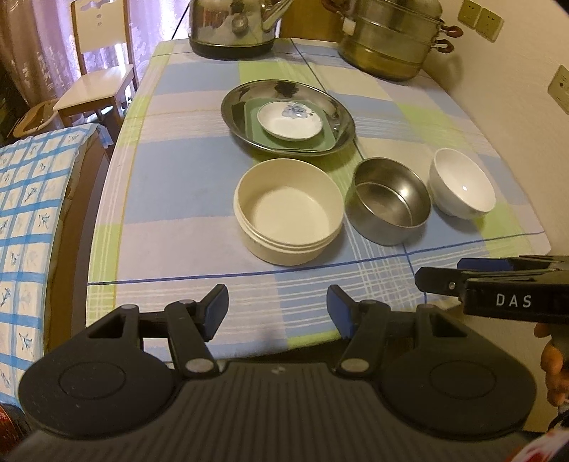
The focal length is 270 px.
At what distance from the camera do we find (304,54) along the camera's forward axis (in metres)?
0.59

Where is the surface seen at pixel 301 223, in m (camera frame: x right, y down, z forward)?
(0.028, -0.002, 0.312)

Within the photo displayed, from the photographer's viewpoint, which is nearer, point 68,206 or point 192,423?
point 192,423

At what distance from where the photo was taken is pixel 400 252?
1.018 ft

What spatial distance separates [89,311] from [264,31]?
0.63 m

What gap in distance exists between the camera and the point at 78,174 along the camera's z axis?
0.70m

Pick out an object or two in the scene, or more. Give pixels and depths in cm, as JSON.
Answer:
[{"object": "stacked brass steamer pot", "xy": [387, 38], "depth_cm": 47.9}, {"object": "steel plate", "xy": [320, 103], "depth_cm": 43.3}, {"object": "cream bowl", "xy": [288, 216], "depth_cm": 31.6}, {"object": "green square plate", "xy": [328, 140], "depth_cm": 39.6}, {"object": "wooden chair", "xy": [95, 85], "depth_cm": 102.7}, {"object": "small white flowered dish", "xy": [290, 118], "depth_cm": 41.4}]

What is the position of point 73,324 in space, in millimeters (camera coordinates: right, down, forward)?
(-627, 306, 595)

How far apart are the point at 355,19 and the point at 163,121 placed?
0.51 meters

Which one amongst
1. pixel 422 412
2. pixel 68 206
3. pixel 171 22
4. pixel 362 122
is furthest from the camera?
pixel 171 22

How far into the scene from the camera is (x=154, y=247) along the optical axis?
0.27 m

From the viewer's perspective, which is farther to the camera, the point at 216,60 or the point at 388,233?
the point at 216,60

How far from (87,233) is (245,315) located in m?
0.84

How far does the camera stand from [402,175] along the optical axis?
33.6 centimetres

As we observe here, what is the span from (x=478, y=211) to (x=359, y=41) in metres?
0.50

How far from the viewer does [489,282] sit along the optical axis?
11.5 cm

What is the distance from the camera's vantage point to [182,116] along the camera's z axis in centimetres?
39.7

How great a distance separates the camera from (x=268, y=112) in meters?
0.40
